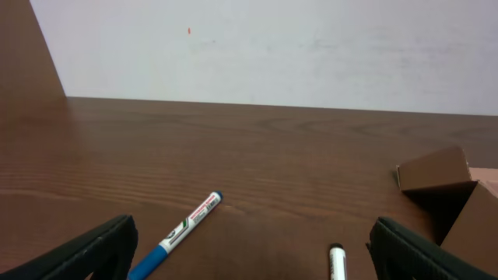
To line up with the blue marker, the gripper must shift left.
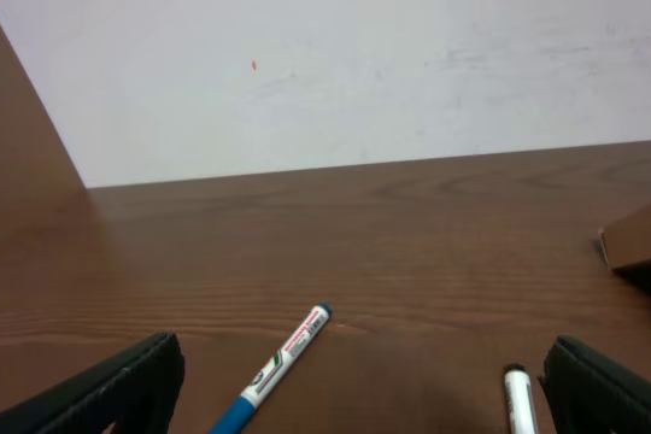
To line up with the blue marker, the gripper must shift left.
